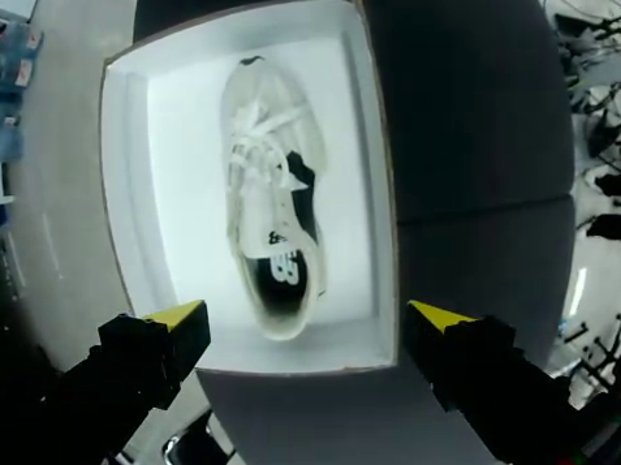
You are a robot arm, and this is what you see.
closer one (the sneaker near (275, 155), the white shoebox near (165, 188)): The sneaker.
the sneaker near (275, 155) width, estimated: 3 in.
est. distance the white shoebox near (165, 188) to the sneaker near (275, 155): 7 in.
